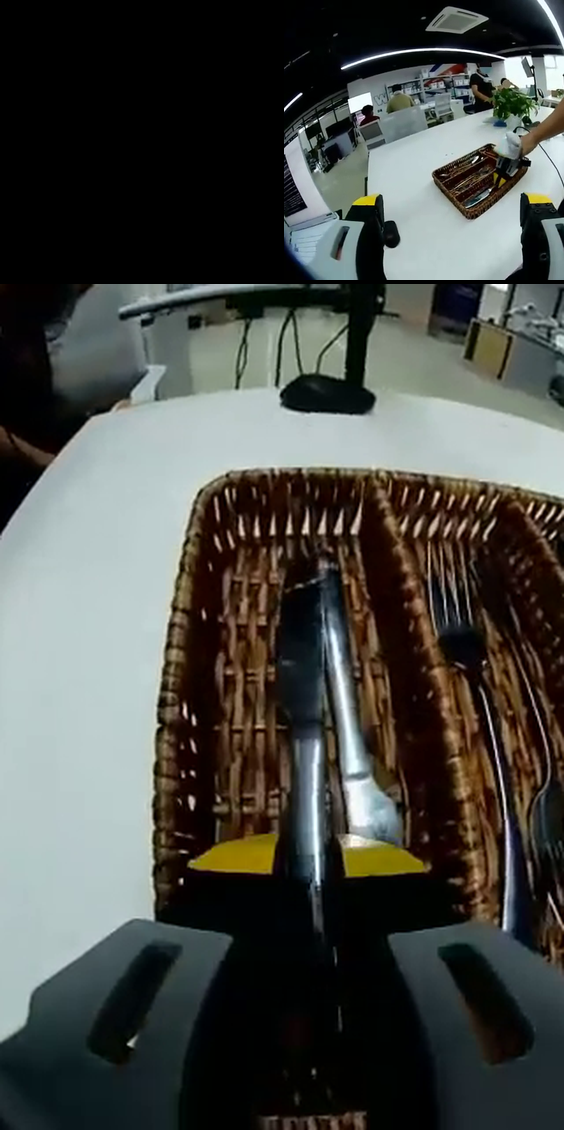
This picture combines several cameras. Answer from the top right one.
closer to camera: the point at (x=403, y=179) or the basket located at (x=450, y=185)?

the basket located at (x=450, y=185)

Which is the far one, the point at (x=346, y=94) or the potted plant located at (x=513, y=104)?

the point at (x=346, y=94)

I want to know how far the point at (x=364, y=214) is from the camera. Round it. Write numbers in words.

three inches

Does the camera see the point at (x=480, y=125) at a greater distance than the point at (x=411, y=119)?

no

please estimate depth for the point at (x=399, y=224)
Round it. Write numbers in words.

thirteen inches

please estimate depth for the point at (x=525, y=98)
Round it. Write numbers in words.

twenty-two inches

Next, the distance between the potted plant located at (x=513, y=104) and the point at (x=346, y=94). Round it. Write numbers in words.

two hundred forty inches

